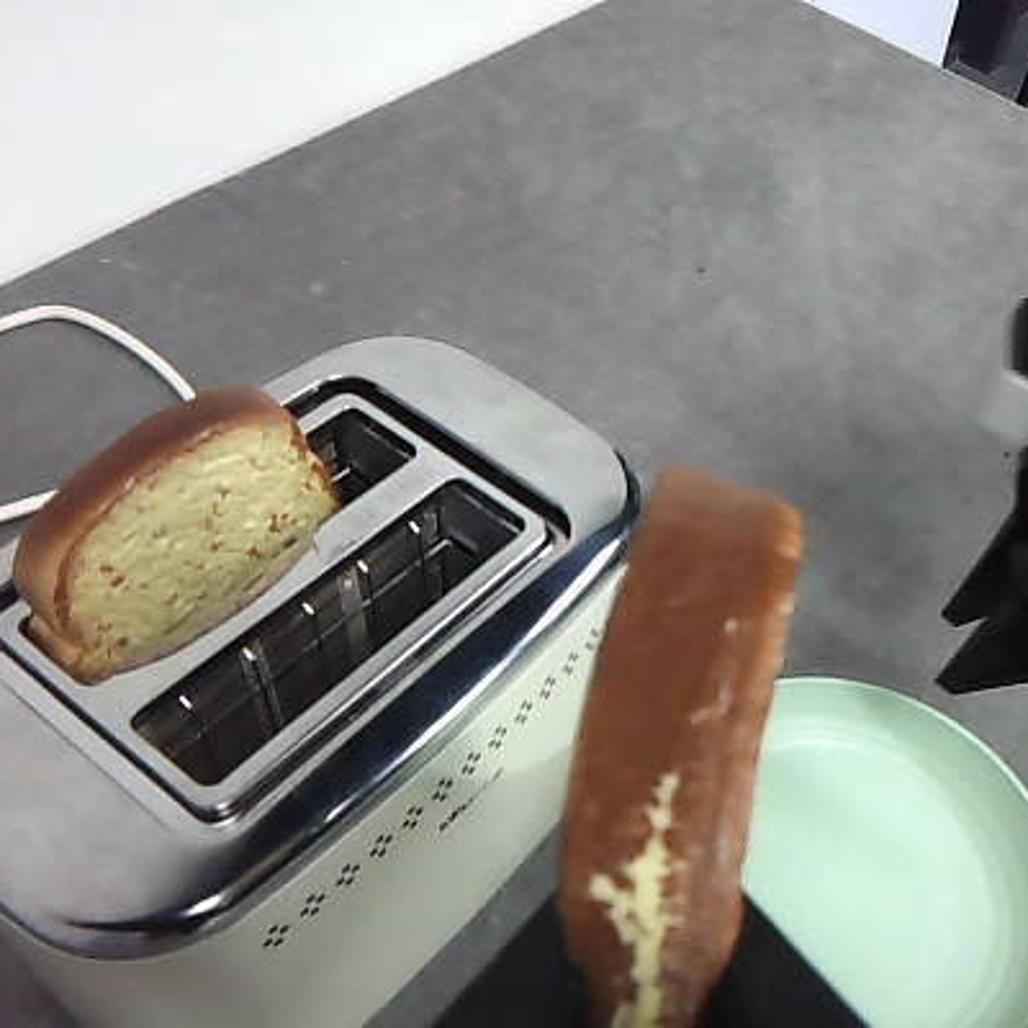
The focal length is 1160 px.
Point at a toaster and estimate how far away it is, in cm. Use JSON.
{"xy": [227, 836], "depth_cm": 32.8}
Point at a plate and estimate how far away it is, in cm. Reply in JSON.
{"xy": [905, 862], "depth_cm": 54.7}
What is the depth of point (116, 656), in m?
0.364
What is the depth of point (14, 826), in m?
0.326
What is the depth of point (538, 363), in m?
0.736
